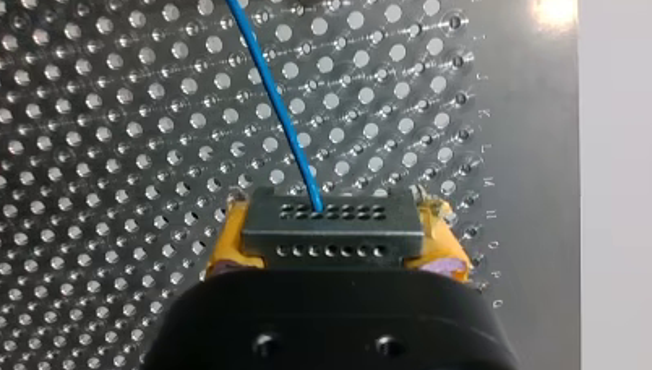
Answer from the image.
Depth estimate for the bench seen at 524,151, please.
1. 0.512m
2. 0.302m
2.
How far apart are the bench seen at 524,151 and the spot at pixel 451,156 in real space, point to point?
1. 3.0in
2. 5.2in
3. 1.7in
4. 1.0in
3.
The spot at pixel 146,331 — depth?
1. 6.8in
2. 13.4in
2.
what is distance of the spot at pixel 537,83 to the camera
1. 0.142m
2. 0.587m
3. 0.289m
3.
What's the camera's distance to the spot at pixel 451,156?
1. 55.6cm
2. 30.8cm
2.
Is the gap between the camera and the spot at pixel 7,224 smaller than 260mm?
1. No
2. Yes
1.
